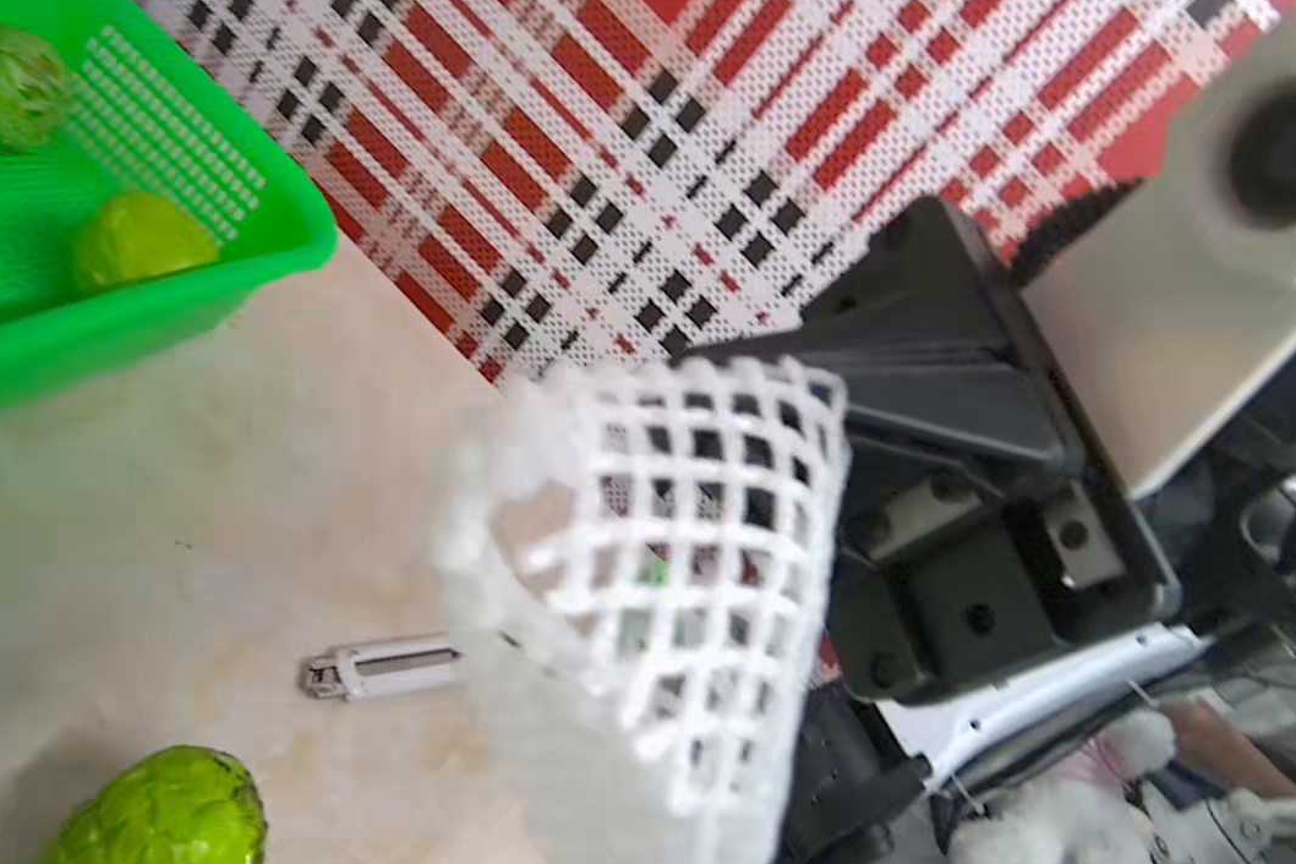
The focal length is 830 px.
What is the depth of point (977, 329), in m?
0.17
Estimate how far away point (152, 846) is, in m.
0.26
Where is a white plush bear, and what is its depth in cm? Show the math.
Pixel: (1060, 825)
Endpoints: (950, 844), (1150, 839)
Apparent span = √((1150 − 950)² + (844 − 839)²) = 200 px
True span ≈ 18.6 cm
Depth = focal length × true span / apparent span = 830 × 18.6 / 200 = 77.2 cm
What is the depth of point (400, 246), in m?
0.77
